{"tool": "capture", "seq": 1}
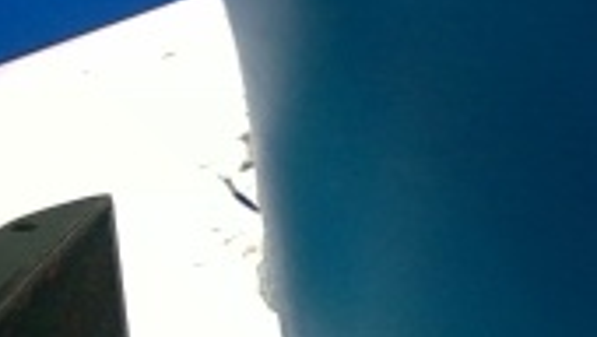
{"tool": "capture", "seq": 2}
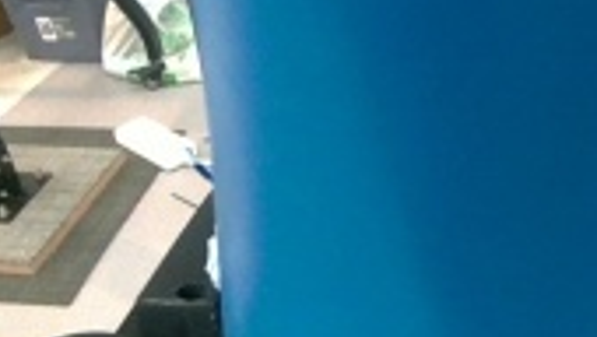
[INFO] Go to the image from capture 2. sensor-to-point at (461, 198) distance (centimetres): 4.5
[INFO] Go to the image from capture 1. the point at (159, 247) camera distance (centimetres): 25.5
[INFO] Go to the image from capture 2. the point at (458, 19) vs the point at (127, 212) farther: point at (127, 212)
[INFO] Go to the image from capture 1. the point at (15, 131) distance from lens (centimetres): 35.9
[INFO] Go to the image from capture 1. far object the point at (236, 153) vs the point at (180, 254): point at (236, 153)
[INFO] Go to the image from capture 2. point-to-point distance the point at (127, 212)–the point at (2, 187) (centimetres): 27.1
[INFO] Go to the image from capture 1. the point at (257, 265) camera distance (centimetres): 23.5
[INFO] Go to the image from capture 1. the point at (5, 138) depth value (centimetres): 35.6
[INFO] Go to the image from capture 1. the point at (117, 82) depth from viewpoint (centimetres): 39.3
